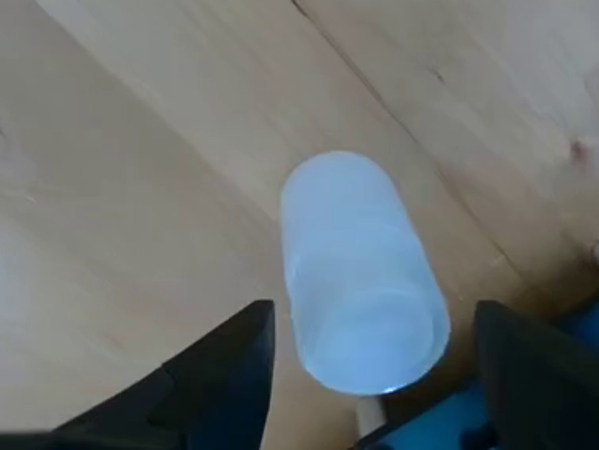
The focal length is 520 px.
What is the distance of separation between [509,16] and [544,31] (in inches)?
0.42

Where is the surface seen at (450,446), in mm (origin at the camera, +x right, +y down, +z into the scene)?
(53, 77, 177)

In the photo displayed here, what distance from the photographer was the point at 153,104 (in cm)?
13.7

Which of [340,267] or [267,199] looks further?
[267,199]

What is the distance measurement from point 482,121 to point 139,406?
11.8 centimetres

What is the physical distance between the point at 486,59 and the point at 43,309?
15.2 cm

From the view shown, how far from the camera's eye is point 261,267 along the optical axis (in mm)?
164

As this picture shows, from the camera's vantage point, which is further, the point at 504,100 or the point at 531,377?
the point at 504,100

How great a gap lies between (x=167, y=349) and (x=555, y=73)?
148 mm

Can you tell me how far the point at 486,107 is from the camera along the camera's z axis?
14.1 cm

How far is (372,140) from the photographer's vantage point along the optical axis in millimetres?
145

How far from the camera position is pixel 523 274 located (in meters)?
0.171

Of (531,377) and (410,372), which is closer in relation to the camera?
(531,377)

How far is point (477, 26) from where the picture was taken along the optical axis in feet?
0.428

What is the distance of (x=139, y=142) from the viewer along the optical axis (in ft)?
0.466

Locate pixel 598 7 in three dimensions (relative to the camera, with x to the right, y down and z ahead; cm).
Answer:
(7.7, -5.6, 12.9)

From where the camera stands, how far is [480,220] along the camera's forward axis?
0.523 feet
